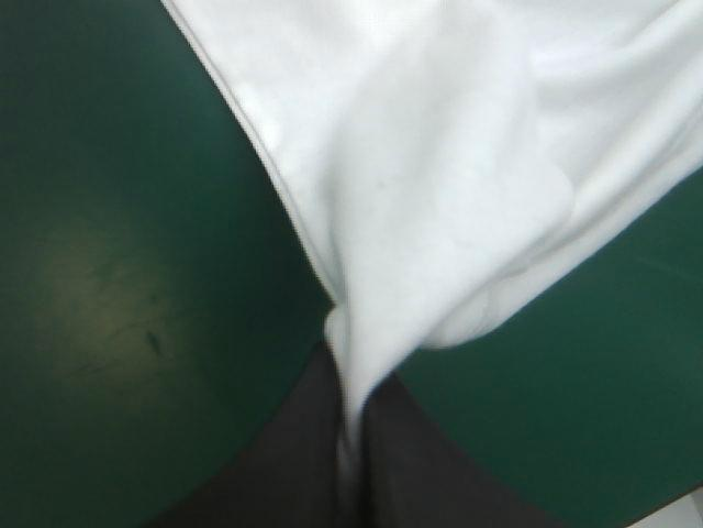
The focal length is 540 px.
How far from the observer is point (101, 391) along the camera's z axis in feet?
0.618

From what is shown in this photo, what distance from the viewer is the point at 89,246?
0.178 m

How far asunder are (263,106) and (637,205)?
0.439 feet

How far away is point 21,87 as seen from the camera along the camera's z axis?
0.544 ft

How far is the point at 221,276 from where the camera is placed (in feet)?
0.602

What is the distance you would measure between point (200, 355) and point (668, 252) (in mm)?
171

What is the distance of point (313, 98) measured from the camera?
171 millimetres

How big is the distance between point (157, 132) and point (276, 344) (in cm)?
8.1

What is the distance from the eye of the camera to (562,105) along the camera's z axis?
0.180 meters

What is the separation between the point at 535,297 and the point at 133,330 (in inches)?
5.54

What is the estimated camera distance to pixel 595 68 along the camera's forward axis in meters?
0.178

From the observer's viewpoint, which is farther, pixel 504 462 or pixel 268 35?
pixel 504 462

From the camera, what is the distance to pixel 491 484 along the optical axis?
0.068 m

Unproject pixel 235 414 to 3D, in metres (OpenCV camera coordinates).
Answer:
(-0.040, 0.063, 0.195)

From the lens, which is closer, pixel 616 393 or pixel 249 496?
pixel 249 496

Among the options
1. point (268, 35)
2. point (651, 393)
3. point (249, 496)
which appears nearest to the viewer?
point (249, 496)

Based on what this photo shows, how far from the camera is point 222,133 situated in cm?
17.3

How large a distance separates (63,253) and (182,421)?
0.233 ft

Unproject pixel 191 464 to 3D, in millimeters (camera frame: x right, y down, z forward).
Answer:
(-57, 83, 200)

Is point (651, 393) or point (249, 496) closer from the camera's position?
point (249, 496)

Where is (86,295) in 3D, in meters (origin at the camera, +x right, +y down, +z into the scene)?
(-0.086, 0.019, 0.181)

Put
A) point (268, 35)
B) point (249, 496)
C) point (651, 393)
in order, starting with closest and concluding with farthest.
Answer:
1. point (249, 496)
2. point (268, 35)
3. point (651, 393)

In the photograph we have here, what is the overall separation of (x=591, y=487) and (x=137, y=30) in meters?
0.233
